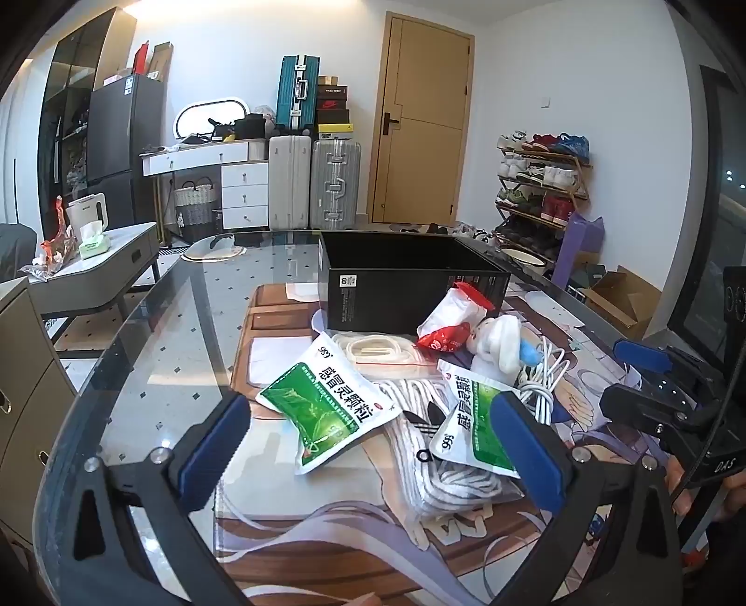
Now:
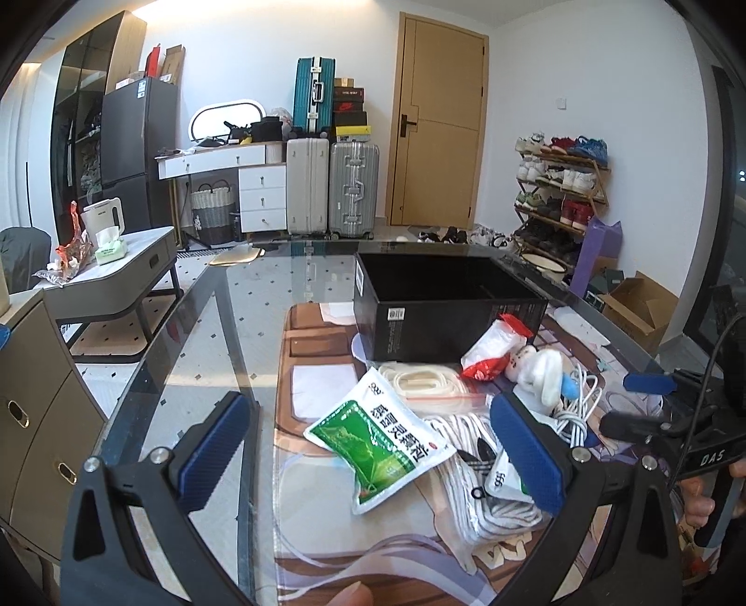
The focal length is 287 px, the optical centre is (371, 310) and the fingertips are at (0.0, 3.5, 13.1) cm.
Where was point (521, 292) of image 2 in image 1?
[482, 267]
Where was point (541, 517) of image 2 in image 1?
[501, 491]
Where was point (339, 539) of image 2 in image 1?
[280, 501]
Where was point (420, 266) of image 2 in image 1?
[381, 243]
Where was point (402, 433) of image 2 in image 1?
[348, 393]
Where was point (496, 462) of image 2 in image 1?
[444, 424]
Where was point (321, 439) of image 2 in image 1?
[270, 400]
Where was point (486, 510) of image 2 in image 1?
[435, 475]
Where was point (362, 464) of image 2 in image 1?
[305, 423]
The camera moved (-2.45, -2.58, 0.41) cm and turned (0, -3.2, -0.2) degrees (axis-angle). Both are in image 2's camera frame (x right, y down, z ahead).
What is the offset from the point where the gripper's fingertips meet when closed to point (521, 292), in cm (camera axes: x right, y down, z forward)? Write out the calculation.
Match in image 1: (482, 267)
Lens distortion: large, but it has little effect on this depth
Corrected for the turn = (482, 267) rotated by (0, 3.2, 0.2) degrees = (501, 266)
Disparity in y = 266 − 292 = -26 px
Pixels from centre = 266 − 310 = -44 px
Depth = (focal length × move down − pixels from centre × move ahead) ÷ disparity = (287 × (-2.58) − (-44) × 0.41) ÷ (-26) = (-740.46 − (-18.04)) ÷ (-26) = -722.42 ÷ (-26) = 27.8 cm
Right of the camera ≈ 16.0 cm
Down from the camera ≈ -1.8 cm
From the fingertips = (right, down, depth) − fingertips = (16.0, -1.8, 27.8) − (0.0, 3.5, 13.1) = (16.0, -5.3, 14.7) cm
Between the fingers? no
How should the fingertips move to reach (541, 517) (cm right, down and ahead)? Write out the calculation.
Match in image 1: (501, 491)
Lens distortion: too large to triangulate
Depth by eye ≈ 11.3 cm
Right of the camera ≈ 10.0 cm
Down from the camera ≈ 12.2 cm
From the fingertips = (right, down, depth) − fingertips = (10.0, 12.2, 11.3) − (0.0, 3.5, 13.1) = (10.0, 8.7, -1.8) cm
Between the fingers? no
